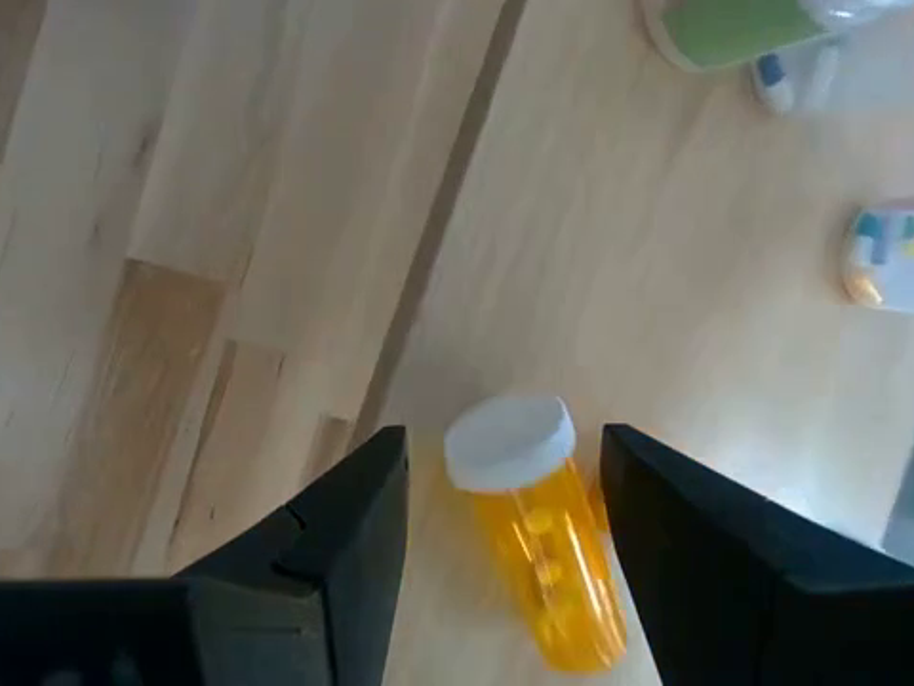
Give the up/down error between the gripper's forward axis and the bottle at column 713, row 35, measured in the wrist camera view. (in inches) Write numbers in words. Three inches up
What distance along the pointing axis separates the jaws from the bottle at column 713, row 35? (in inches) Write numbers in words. Two inches
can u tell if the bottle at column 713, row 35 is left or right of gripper Right
